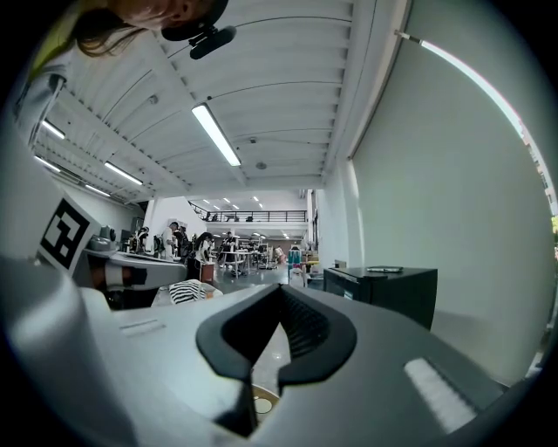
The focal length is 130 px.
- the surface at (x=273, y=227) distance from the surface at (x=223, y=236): 2.25 m
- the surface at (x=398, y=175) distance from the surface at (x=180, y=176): 4.37 m
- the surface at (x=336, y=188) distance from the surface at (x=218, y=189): 2.93 m
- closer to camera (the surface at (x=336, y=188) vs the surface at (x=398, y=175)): the surface at (x=398, y=175)
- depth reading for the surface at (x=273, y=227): 5.62 m
